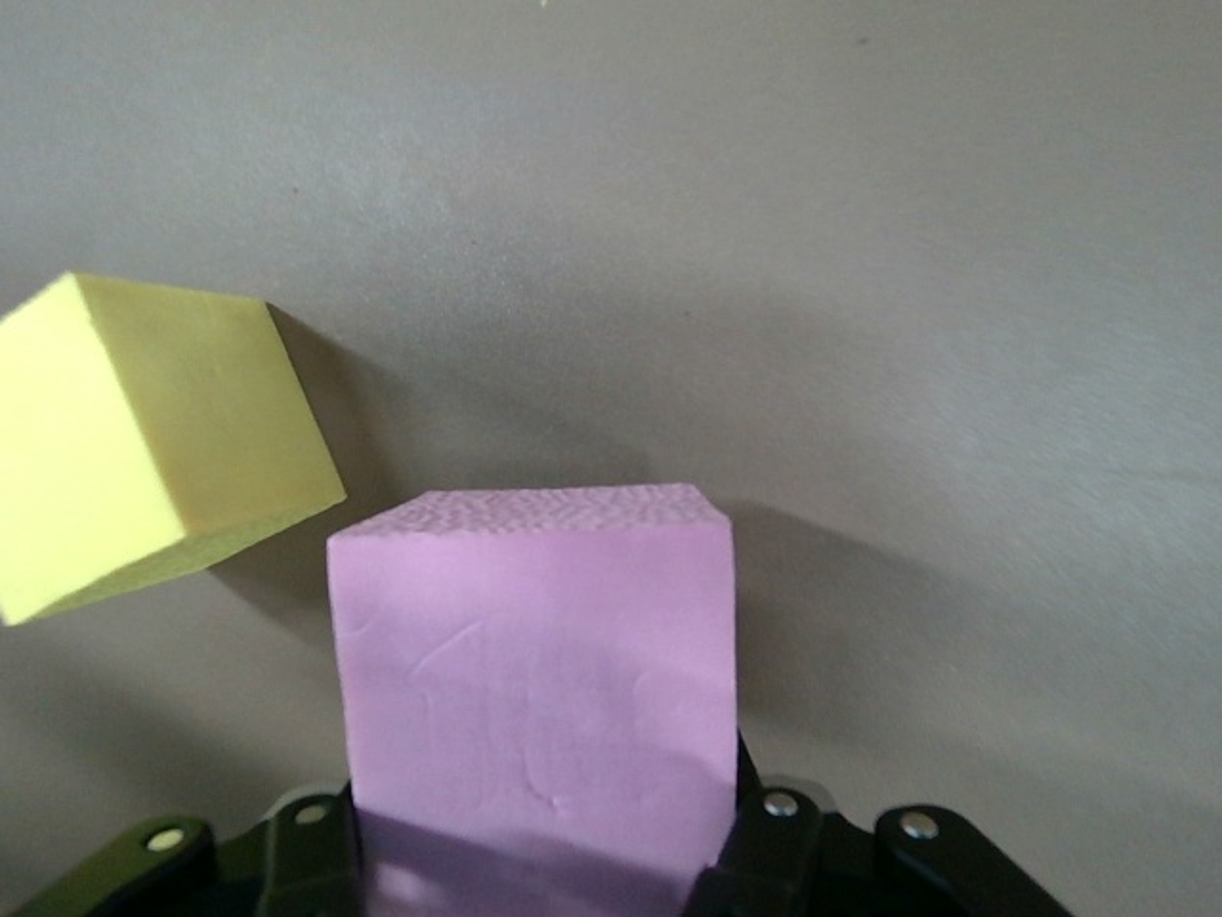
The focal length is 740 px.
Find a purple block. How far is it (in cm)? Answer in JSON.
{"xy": [537, 639], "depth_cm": 10.5}
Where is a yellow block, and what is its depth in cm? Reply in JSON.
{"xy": [163, 444], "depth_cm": 16.0}
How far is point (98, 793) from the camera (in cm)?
24.9
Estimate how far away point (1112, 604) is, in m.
0.166
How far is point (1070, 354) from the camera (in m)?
0.163
